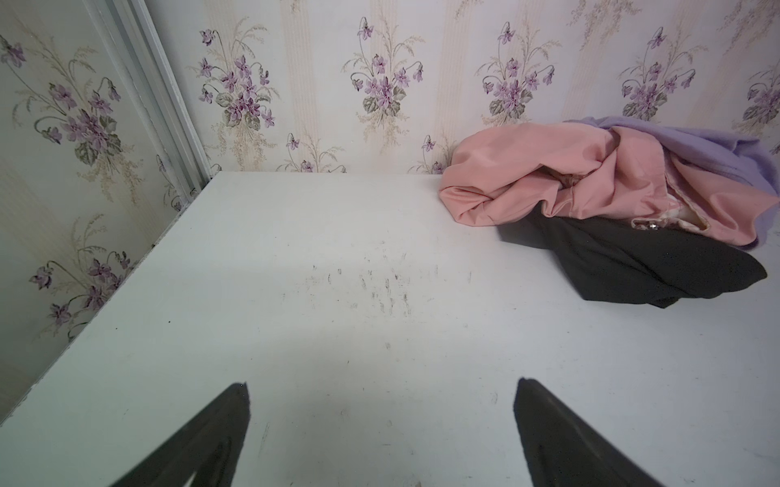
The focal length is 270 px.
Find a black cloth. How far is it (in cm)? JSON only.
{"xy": [632, 266], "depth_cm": 27.9}
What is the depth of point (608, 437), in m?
0.196
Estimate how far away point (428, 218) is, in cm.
38.4
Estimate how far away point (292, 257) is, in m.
0.324
